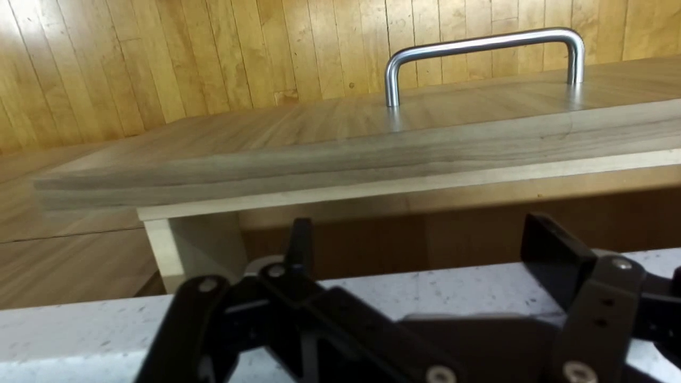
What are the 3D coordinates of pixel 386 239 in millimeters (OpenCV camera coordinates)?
(32, 39, 290)

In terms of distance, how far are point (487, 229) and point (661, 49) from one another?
36.25 inches

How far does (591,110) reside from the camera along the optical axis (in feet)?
0.494

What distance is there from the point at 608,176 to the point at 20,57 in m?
1.230

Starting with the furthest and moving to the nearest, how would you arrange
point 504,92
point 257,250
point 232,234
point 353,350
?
point 257,250, point 232,234, point 504,92, point 353,350

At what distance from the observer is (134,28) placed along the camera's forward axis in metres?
0.919

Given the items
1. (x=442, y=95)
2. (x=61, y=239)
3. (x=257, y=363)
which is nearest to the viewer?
(x=257, y=363)

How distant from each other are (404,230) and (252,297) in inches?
7.55

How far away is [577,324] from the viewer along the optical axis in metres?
0.081

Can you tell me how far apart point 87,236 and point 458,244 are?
317 millimetres

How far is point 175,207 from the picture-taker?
0.607ft

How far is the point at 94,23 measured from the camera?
91.8 cm

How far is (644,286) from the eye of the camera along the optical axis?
10.8 cm

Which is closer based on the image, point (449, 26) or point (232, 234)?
point (232, 234)

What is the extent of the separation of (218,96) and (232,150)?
0.862 m

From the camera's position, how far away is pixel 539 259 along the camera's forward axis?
145 millimetres

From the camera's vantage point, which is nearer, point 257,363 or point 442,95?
point 257,363

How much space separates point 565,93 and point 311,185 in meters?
0.134

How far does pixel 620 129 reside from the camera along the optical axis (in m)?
0.152

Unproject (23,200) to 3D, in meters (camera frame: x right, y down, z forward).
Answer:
(-0.412, 0.017, 0.499)

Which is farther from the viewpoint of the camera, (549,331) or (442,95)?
(442,95)

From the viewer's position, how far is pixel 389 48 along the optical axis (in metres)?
0.907

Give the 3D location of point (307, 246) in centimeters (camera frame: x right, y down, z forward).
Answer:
(-1.2, 2.0, 13.2)
